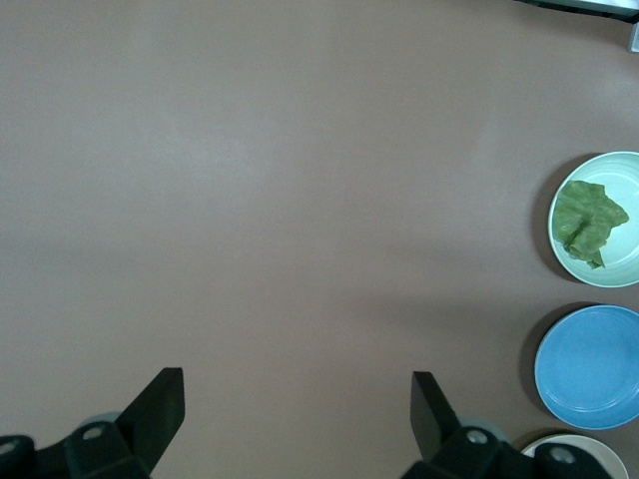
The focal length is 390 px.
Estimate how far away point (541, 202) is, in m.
0.58
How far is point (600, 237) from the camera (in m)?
0.56
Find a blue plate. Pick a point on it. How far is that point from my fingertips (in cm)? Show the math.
Where the fingertips would meet: at (298, 390), depth: about 16.4 cm
Blue plate: at (586, 364), depth: about 59.7 cm
Ahead = object depth - fingertip depth = 59.7 - 16.4 = 43.3 cm
Right of the fingertips: about 42.1 cm
Down from the fingertips: about 12.6 cm
Total distance = sqrt(ahead^2 + right^2 + down^2) = sqrt(43.3^2 + 42.1^2 + 12.6^2) = 61.7 cm
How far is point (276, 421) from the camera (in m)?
0.61
